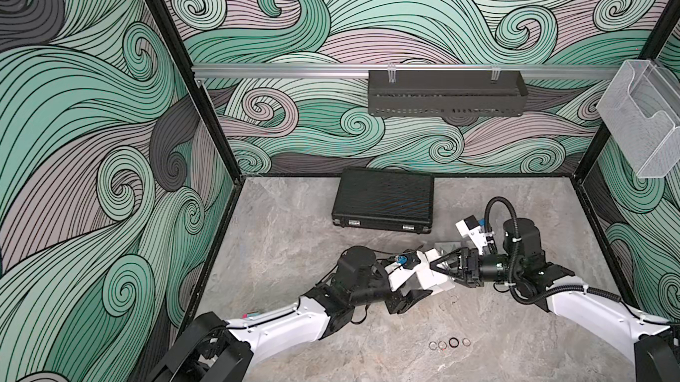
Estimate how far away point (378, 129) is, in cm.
114.8
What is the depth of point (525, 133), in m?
1.158
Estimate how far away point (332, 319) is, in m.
0.620
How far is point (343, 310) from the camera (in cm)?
65.7
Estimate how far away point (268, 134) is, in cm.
116.0
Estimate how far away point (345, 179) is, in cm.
116.8
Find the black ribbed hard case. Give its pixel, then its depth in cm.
(380, 205), 112.5 cm
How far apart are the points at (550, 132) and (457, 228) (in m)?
0.608
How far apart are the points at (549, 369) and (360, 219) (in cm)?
61.0
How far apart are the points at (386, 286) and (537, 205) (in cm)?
66.4
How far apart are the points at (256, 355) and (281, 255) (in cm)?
57.4
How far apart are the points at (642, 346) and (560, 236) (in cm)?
68.0
